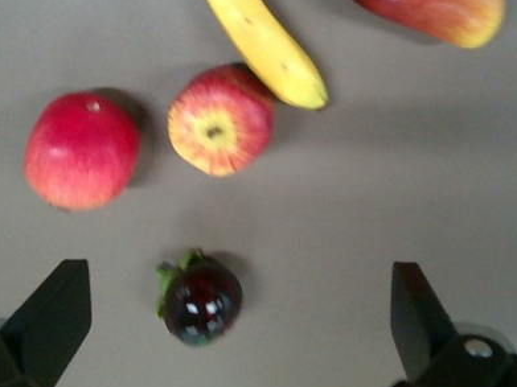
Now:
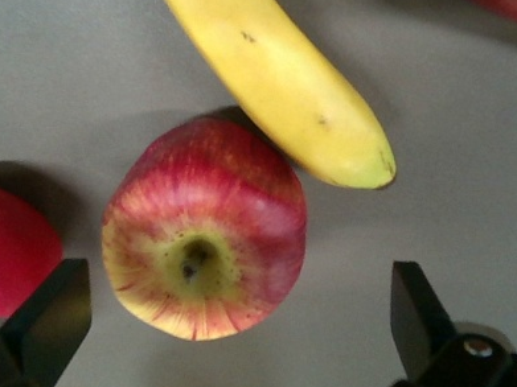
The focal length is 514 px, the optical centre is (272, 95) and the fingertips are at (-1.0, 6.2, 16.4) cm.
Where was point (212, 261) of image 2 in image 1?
[223, 132]
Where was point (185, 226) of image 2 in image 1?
[211, 111]
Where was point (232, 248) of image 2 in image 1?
[233, 123]
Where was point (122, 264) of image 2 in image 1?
[178, 128]
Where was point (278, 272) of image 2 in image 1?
[256, 138]
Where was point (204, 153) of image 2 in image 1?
[222, 76]
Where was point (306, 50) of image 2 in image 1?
[278, 30]
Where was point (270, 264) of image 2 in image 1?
[252, 133]
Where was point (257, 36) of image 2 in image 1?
[252, 20]
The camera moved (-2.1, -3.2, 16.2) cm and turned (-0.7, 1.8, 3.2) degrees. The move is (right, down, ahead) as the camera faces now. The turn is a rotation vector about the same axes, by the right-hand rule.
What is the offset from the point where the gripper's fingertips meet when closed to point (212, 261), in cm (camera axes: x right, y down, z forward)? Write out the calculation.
Match in image 1: (223, 132)
Lens distortion: small
Without the rotation = (223, 132) rotated by (0.7, -1.8, -3.2) degrees = (209, 129)
Disparity in y = 129 - 261 = -132 px
Pixels from centre = 129 - 95 = 34 px
Depth = (focal length * move down - pixels from centre * move ahead) / disparity = (514 * (-3.2) - 34 * 16.2) / (-132) = (-1644.8 - 550.8) / (-132) = -2195.6 / (-132) = 16.6 cm
Right of the camera = (x - centre x) * depth / focal length = (212 - 272) * 16.6 / 514 = -1.9 cm
Down from the camera = (y - centre y) * depth / focal length = (261 - 95) * 16.6 / 514 = 5.4 cm
Offset = (right, down, depth) - fingertips = (-1.9, 5.4, 16.6) - (-1.0, 6.2, 16.4) = (-0.9, -0.8, 0.2) cm
If I closed now, would that point be between the fingertips? yes
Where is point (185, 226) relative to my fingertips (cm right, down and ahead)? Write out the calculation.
Match in image 1: (211, 111)
Lens distortion: small
Without the rotation = (211, 111) rotated by (0.7, -1.8, -3.2) degrees = (195, 109)
Disparity in y = 109 - 226 = -117 px
Pixels from centre = 109 - 95 = 14 px
Depth = (focal length * move down - pixels from centre * move ahead) / disparity = (514 * (-3.2) - 14 * 16.2) / (-117) = (-1644.8 - 226.8) / (-117) = -1871.6 / (-117) = 16.0 cm
Right of the camera = (x - centre x) * depth / focal length = (185 - 272) * 16.0 / 514 = -2.7 cm
Down from the camera = (y - centre y) * depth / focal length = (226 - 95) * 16.0 / 514 = 4.1 cm
Offset = (right, down, depth) - fingertips = (-2.7, 4.1, 16.0) - (-1.0, 6.2, 16.4) = (-1.7, -2.1, -0.4) cm
If I closed now, would that point be between the fingertips? no
